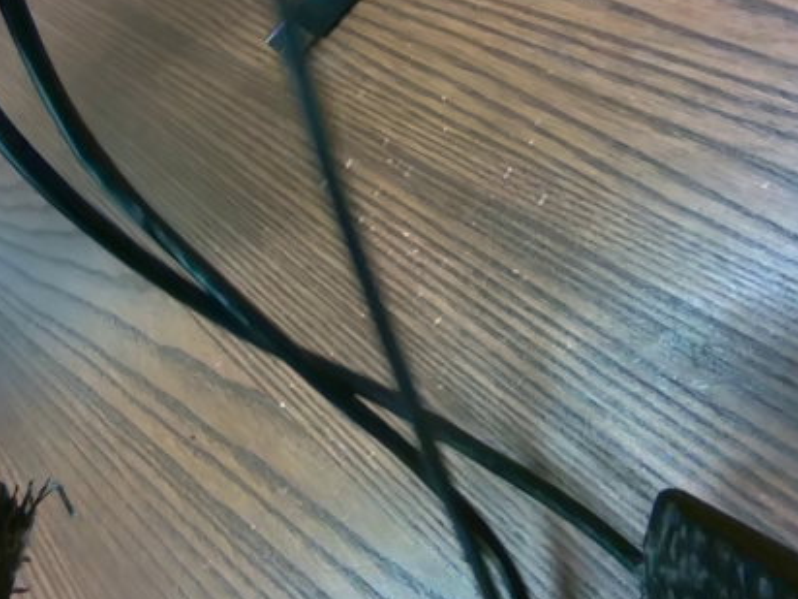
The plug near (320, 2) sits 17.6 cm from the gripper's fingertips.
